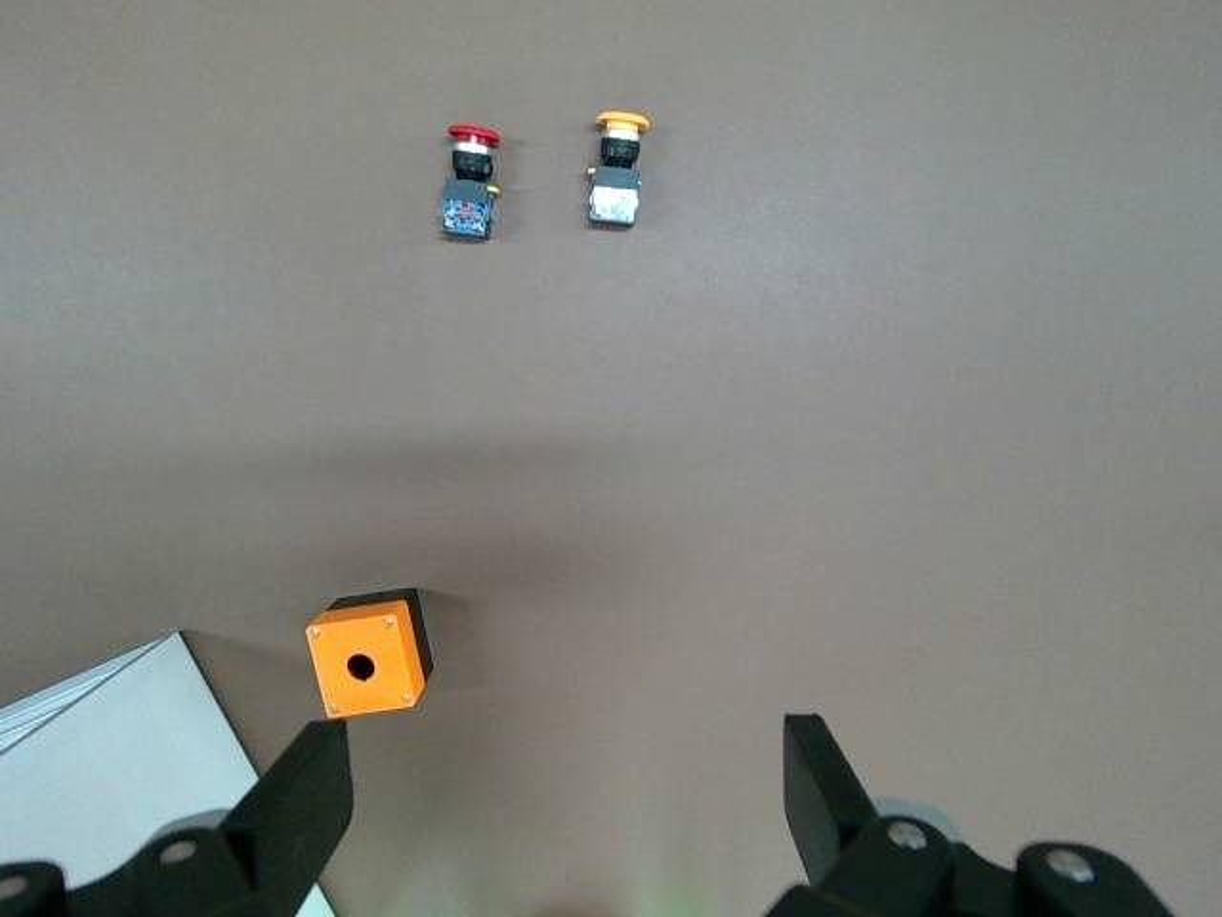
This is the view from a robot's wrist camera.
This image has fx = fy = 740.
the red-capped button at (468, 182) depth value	54.5 cm
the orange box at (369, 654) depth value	57.1 cm
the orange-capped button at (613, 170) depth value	54.0 cm
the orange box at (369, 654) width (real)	8.5 cm
